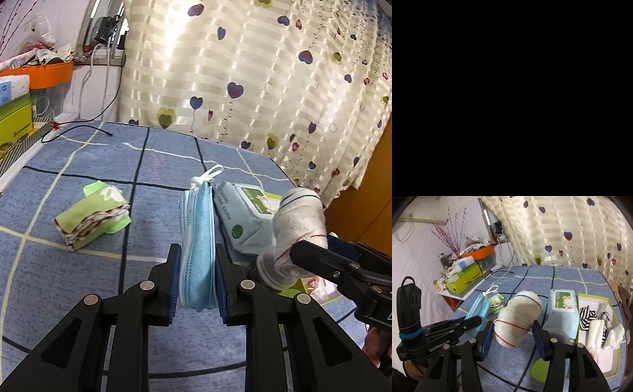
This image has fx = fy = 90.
1. If you measured from the camera, would the spot at pixel (477,357) or the rolled white sock at pixel (518,316) be closer?
spot at pixel (477,357)
2. If you measured from the camera, would the orange bin at pixel (479,252) or the spot at pixel (510,332) be closer?
spot at pixel (510,332)
3. If you measured from the camera, would the spot at pixel (557,302) or the spot at pixel (519,262) be closer?
spot at pixel (557,302)
4. If you measured from the camera, would the spot at pixel (543,363) or the spot at pixel (567,315) be closer?
spot at pixel (543,363)
5. Is the spot at pixel (542,241) less than 1 metre away from where the picture was taken? (yes/no)
Yes
6. Between the spot at pixel (557,302) and the orange bin at pixel (479,252), what's the distance, in meters?
0.659
